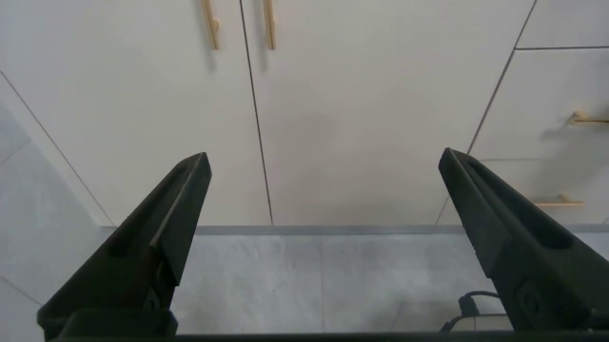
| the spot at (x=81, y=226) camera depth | 26.7 inches |
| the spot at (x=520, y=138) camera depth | 22.7 inches |
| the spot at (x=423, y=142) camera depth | 22.8 inches |
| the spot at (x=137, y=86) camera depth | 19.4 inches |
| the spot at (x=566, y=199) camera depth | 27.3 inches |
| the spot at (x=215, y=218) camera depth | 28.3 inches |
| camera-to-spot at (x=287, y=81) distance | 19.3 inches |
